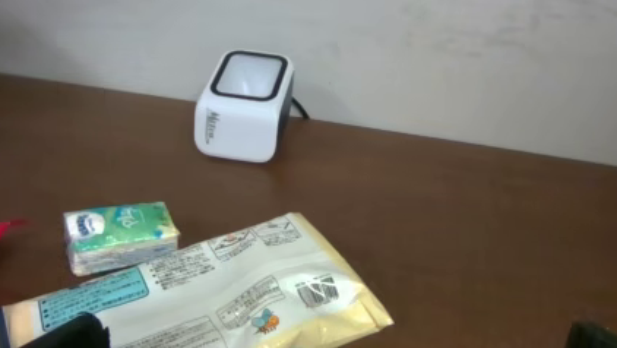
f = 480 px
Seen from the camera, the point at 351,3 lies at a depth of 56.2 centimetres.
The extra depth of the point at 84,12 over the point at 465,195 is 14.8 centimetres.
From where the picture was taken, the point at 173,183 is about 47.2 centimetres away.
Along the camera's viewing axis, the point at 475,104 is 58.7 centimetres out.
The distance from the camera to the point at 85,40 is 65.9 centimetres.
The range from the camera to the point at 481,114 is 59.2 centimetres.
